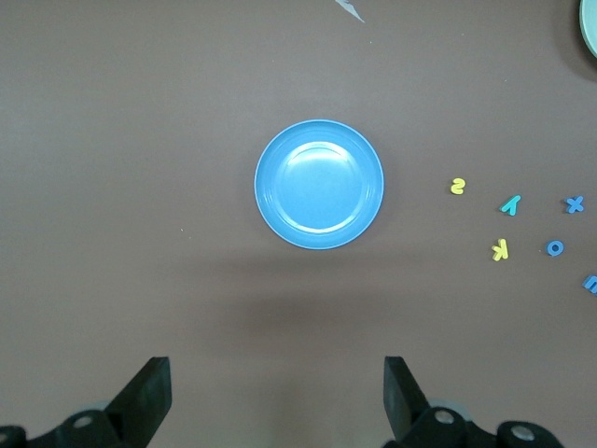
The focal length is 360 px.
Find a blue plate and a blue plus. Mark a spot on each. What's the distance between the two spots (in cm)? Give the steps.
Blue plate: pixel (318, 175), depth ≈ 56.8 cm
Blue plus: pixel (575, 203), depth ≈ 56.5 cm
Gap across the image ≈ 40.7 cm
Depth gap = 56.8 - 56.5 = 0.3 cm
Distance = √(gap across the image² + depth gap²) = √(40.7² + 0.3²) = 40.7 cm
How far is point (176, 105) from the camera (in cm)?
56.2
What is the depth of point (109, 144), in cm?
57.3
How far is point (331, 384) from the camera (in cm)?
62.5
